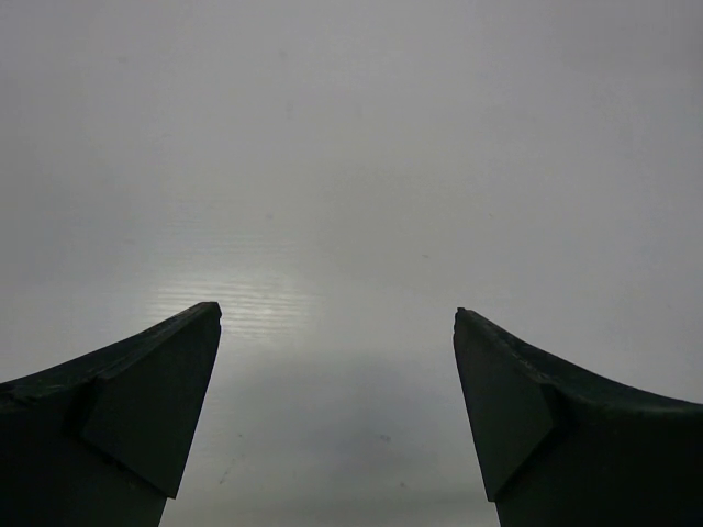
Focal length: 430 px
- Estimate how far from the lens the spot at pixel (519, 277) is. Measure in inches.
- 15.8 in.
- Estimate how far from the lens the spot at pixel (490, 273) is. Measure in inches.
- 15.7 in.
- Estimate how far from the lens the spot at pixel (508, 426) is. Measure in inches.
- 3.8 in.
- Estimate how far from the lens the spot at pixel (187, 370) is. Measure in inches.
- 4.8 in.
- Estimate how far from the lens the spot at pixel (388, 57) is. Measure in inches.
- 16.7 in.
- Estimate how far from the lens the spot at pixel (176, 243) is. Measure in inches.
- 14.3 in.
